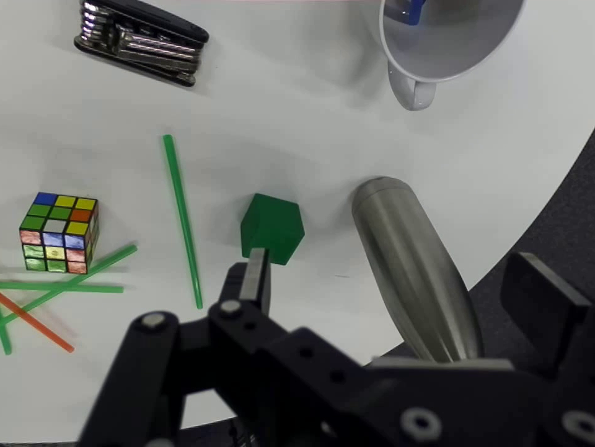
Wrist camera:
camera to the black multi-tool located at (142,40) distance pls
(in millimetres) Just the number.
304
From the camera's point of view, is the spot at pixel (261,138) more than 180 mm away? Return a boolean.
True
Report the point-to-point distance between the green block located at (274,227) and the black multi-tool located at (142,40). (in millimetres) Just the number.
195
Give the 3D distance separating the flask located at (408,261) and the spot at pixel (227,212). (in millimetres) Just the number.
200
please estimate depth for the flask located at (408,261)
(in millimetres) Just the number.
354
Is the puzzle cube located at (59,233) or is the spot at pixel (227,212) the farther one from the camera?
spot at pixel (227,212)
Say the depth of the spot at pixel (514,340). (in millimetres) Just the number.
2216
